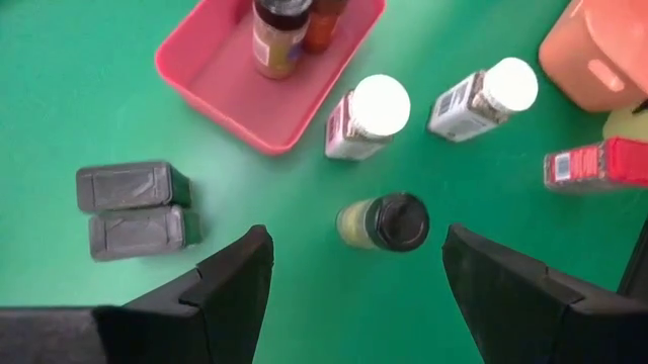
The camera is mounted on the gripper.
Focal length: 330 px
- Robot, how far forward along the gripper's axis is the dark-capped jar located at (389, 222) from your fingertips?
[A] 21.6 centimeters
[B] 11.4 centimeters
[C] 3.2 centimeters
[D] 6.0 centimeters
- [B]
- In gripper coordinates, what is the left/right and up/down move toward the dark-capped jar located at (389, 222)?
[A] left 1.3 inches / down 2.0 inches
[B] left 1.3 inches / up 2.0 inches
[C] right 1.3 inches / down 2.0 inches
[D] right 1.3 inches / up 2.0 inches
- [C]
